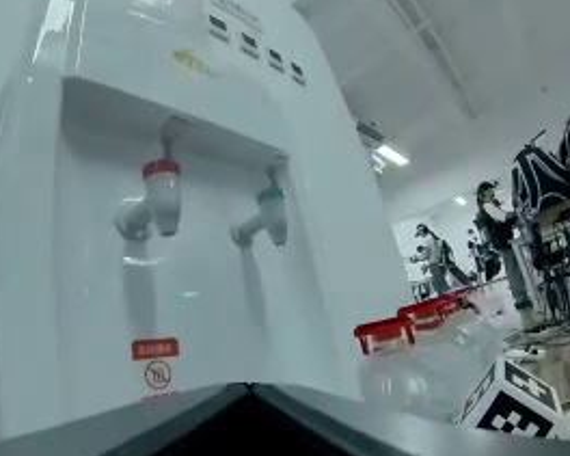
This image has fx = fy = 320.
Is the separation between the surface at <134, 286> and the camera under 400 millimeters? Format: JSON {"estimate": true}
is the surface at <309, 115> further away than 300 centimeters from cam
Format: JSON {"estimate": false}
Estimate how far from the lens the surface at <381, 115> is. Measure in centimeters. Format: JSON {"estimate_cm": 489.7}
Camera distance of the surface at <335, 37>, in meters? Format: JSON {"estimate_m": 3.319}
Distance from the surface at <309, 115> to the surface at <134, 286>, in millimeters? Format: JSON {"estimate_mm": 1103}
